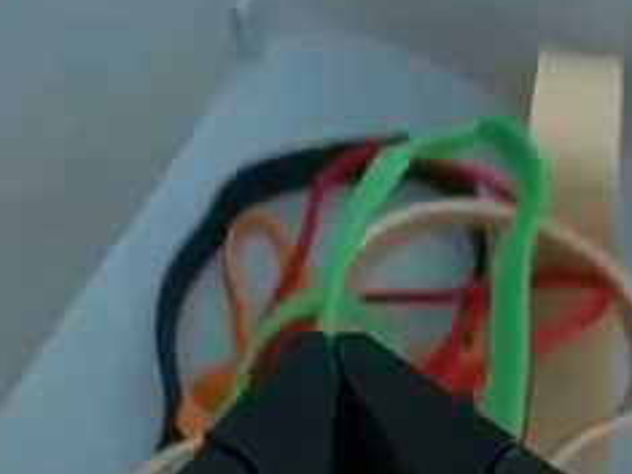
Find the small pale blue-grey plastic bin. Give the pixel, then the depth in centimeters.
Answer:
(49,79), 15.4 centimeters

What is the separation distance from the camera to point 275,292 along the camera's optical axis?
181mm

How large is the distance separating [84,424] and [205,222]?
5.0cm

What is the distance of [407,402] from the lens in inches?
3.39

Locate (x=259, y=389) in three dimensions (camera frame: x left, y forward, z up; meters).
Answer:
(0.006, 0.088, -0.015)

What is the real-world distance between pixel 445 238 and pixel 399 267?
11 mm

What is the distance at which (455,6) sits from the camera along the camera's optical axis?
0.186 meters

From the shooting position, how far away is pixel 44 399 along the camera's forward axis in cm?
18.6

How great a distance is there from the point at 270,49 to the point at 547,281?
9.0 centimetres

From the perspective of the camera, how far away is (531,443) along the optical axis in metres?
0.158

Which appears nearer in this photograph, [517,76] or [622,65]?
[622,65]

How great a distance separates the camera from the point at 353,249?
6.16 inches

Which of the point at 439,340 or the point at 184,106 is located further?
the point at 184,106

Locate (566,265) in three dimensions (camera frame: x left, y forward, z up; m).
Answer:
(-0.043, 0.156, -0.005)

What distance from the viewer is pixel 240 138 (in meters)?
0.204

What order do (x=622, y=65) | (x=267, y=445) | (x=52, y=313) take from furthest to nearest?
(x=52, y=313) > (x=622, y=65) > (x=267, y=445)

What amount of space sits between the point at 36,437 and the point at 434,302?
8.8cm

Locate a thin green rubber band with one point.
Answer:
(455, 241)

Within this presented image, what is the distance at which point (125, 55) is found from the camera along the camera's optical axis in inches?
6.69
